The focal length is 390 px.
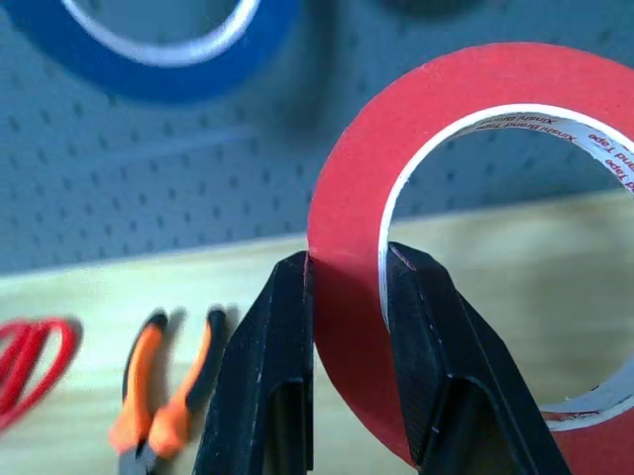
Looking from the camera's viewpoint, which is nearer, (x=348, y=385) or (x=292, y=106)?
(x=348, y=385)

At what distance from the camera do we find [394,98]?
0.10 m

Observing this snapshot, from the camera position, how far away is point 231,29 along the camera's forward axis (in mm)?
159

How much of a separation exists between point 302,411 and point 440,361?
0.02 metres

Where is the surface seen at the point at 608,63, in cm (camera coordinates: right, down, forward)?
(7.8, -4.6, 10.1)

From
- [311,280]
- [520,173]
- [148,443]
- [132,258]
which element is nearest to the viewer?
[311,280]

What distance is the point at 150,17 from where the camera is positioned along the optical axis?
7.02 inches

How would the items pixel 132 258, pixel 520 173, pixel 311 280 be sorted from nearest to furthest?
pixel 311 280 < pixel 520 173 < pixel 132 258

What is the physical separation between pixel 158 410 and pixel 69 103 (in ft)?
0.63

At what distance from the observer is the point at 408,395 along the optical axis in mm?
70

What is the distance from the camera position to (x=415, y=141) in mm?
100

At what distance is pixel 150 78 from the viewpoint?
15.4 centimetres

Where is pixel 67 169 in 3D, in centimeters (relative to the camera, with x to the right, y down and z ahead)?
(-17.0, -4.7, 26.9)

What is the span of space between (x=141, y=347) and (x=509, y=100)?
0.787 feet

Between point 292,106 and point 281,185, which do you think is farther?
point 281,185

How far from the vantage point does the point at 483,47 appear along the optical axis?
100 millimetres

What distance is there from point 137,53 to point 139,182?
0.466 feet

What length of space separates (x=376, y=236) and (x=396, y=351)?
30 mm

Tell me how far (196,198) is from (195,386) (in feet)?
0.43

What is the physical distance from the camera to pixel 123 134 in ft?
0.81

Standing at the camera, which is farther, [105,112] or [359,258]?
[105,112]

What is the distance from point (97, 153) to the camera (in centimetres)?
25.9

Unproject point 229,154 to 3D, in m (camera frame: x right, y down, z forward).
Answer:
(-0.054, -0.054, 0.255)
